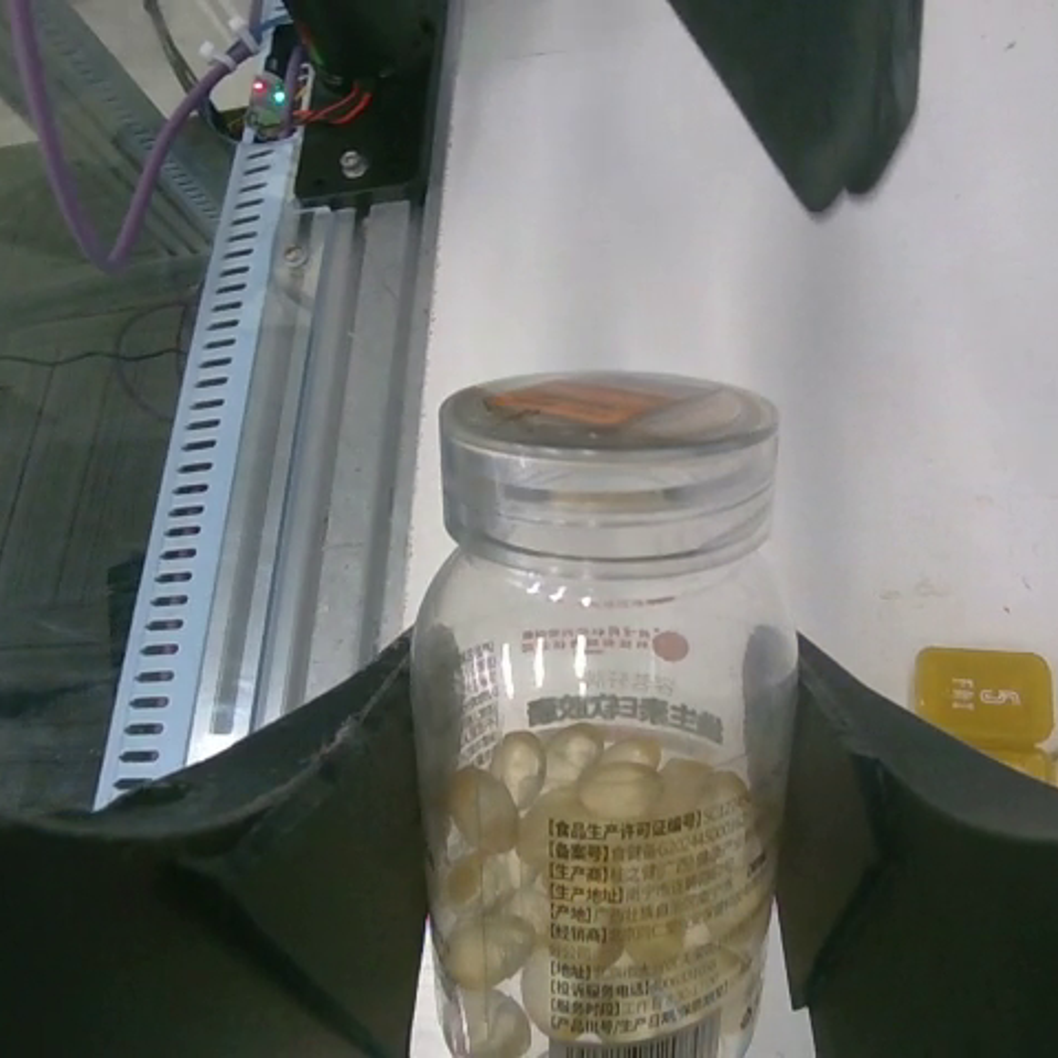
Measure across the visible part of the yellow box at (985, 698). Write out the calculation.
True size ~ 4.1 cm
Endpoints: (916, 694), (1052, 702)
Apparent size = sqrt((1052 - 916)**2 + (702 - 694)**2) = 136 px
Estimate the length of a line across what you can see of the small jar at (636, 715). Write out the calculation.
True size ~ 4.7 cm
Endpoints: (415, 715), (792, 715)
Apparent size = 792 - 415 = 377 px
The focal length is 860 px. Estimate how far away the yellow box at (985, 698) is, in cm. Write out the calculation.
Distance = focal length * true size / apparent size = 860 * 4.1 / 136 = 25.9 cm
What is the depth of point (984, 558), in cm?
30.9
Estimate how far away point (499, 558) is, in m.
0.091
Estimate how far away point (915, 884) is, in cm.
7.1
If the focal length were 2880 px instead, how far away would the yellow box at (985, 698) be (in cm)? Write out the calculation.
Distance = focal length * true size / apparent size = 2880 * 4.1 / 136 = 86.8 cm
